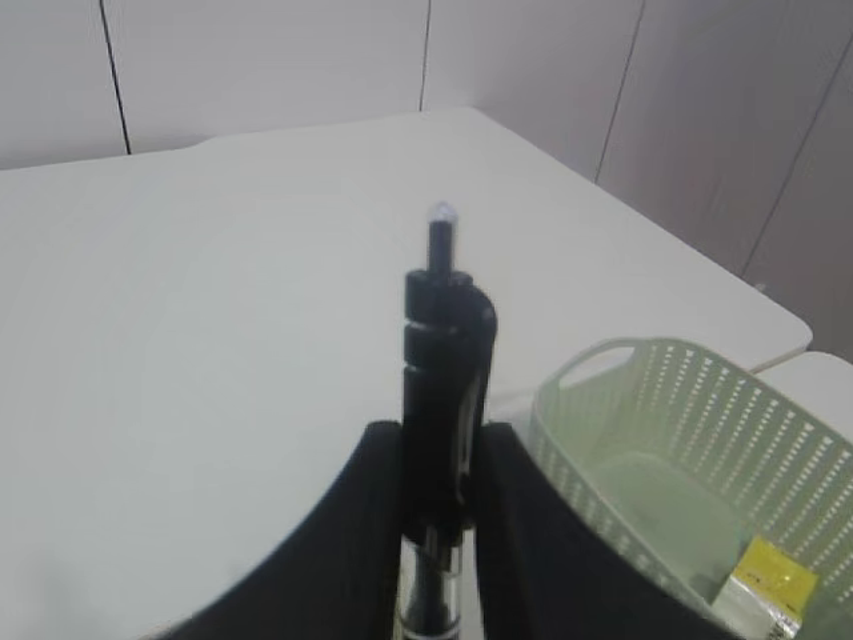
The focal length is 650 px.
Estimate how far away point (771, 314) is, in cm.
63.3
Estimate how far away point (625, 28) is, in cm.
105.5
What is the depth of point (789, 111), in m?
1.40
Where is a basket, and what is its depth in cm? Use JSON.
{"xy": [627, 402], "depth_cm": 45.1}
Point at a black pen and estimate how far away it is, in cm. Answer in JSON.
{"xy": [440, 387], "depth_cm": 10.8}
